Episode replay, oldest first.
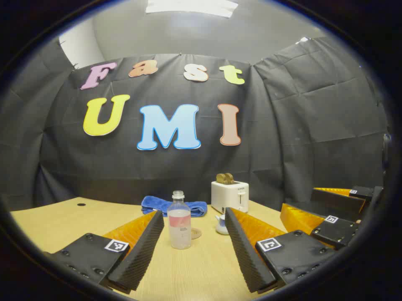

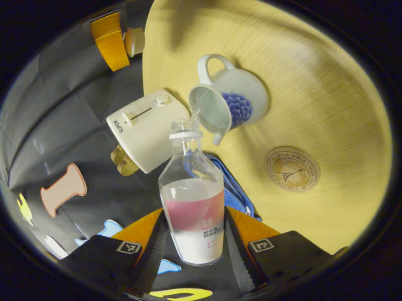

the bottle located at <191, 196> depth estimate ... 0.094m.
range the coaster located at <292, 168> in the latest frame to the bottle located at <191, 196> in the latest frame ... 0.191m.
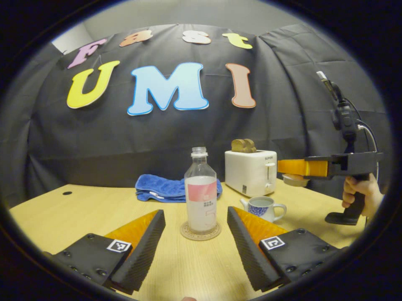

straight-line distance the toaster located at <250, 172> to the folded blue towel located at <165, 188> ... 0.348m.
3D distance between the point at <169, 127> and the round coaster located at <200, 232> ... 0.471m.
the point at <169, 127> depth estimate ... 0.562m.
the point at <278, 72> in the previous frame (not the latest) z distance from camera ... 0.122m.
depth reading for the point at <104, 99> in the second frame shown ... 0.380m.
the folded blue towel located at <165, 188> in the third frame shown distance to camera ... 0.530m.
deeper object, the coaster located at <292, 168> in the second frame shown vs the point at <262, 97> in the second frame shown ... The coaster located at <292, 168> in the second frame shown.
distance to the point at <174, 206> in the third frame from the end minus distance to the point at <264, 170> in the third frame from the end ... -0.486m.
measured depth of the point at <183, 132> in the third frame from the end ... 0.740m.
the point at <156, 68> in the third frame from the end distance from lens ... 0.819m.
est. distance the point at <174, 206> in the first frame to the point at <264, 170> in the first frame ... 0.679m.
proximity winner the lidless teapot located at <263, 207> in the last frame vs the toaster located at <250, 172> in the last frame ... The lidless teapot.
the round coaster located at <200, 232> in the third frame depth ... 0.252m.
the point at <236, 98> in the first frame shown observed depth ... 0.841m.
